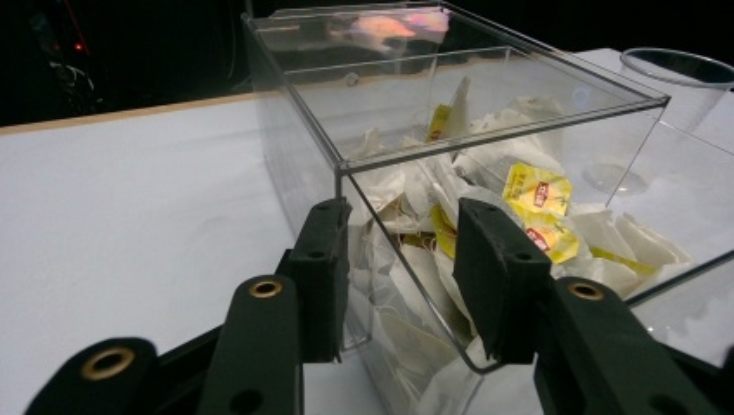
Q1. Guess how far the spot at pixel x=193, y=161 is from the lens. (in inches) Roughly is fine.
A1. 12 in

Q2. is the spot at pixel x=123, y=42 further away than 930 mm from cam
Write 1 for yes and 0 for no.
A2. 1

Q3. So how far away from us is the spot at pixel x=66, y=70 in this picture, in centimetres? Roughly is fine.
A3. 138 cm

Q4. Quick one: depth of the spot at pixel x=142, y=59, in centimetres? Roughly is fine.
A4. 160 cm

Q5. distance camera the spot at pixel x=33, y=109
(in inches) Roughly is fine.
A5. 45 in

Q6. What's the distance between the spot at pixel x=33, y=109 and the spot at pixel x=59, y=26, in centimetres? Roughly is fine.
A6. 59 cm

